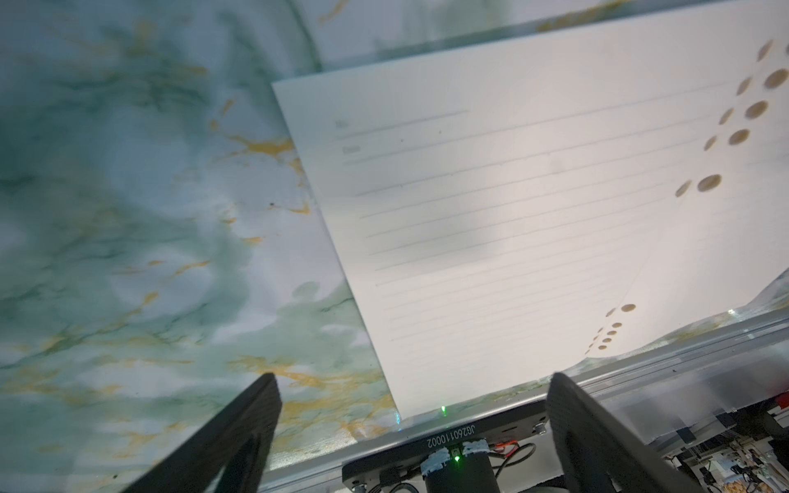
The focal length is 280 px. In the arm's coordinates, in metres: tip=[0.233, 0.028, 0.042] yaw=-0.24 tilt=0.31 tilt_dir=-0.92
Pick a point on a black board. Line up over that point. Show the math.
Black board: at (452, 441)
Going straight down, the gripper lands at: (386, 304)
Error right in the image ~ 0.051 m
Error up in the image ~ -0.195 m
Image right, in the arm's axes = (cos(yaw), sin(yaw)) = (cos(-0.24), sin(-0.24)) = (0.971, -0.238)
Image up, in the arm's axes = (-sin(yaw), cos(yaw)) = (0.238, 0.971)
Move = error right * image right + error up * image up = 0.051 * (0.971, -0.238) + (-0.195) * (0.238, 0.971) = (0.003, -0.201) m
New position = tip + move = (0.233, 0.028) + (0.003, -0.201) = (0.236, -0.173) m
Distance to move = sqrt(0.003**2 + (-0.201)**2) = 0.201 m
Lined up before moving (within 0.02 m)? 0.201 >= 0.02, so no
